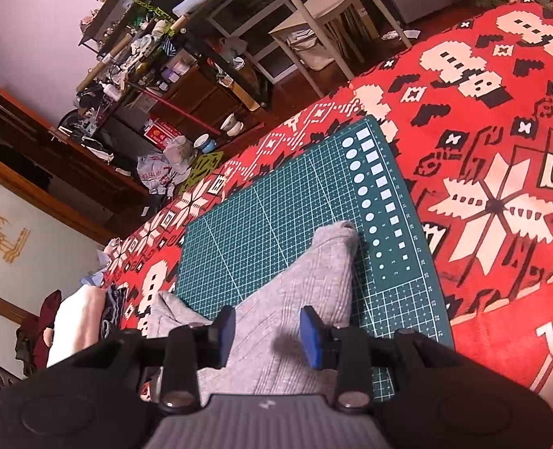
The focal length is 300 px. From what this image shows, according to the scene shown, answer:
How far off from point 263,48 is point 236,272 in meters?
1.733

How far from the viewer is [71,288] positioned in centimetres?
147.4

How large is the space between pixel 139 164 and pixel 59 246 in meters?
0.857

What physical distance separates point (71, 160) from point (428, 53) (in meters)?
2.714

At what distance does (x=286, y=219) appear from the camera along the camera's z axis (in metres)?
0.284

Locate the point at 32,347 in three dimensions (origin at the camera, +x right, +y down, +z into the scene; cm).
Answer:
(-113.4, 55.6, 95.0)

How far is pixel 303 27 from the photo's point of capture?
2.808ft

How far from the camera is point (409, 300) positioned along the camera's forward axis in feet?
0.577

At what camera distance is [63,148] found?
6.548 ft

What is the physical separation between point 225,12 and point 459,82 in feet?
5.628

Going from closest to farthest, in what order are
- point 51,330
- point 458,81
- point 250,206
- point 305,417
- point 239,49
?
point 305,417 < point 458,81 < point 250,206 < point 51,330 < point 239,49

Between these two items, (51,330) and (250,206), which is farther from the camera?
(51,330)

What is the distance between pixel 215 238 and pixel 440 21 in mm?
1517

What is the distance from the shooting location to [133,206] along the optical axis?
89.78 inches

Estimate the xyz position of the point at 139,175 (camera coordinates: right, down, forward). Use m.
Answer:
(-1.010, -0.373, 2.037)

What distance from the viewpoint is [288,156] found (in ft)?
1.125

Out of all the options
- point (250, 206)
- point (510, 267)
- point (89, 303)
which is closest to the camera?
point (510, 267)

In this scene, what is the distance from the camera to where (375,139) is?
0.873 feet

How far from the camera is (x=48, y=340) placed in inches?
37.79

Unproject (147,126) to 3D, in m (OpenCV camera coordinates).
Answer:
(-0.917, -0.712, 1.922)

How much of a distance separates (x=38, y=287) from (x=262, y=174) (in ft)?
5.570

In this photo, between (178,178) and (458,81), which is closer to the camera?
(458,81)
